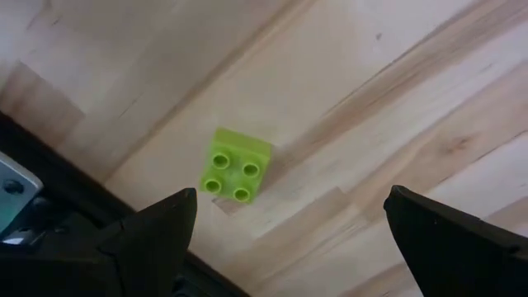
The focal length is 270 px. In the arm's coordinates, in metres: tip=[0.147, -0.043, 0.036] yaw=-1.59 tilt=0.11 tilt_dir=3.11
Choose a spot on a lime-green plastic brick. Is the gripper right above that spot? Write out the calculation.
Lime-green plastic brick: pixel (239, 157)
Going straight down, the gripper lands at: (284, 144)
Offset right in the image: about -0.024 m
Offset up in the image: about 0.002 m
Image right, in the arm's axes = (cos(yaw), sin(yaw)) = (cos(-1.59), sin(-1.59)) = (-0.019, -1.000)
Image up, in the arm's axes = (-sin(yaw), cos(yaw)) = (1.000, -0.019)
Move = offset right * image right + offset up * image up = -0.024 * (-0.019, -1.000) + 0.002 * (1.000, -0.019) = (0.002, 0.024) m
Goal = tip + move = (0.147, -0.043) + (0.002, 0.024) = (0.149, -0.019) m
Length of the move = sqrt(0.002^2 + 0.024^2) = 0.024 m
Lined up (within 0.02 m)? 0.024 >= 0.02, so no
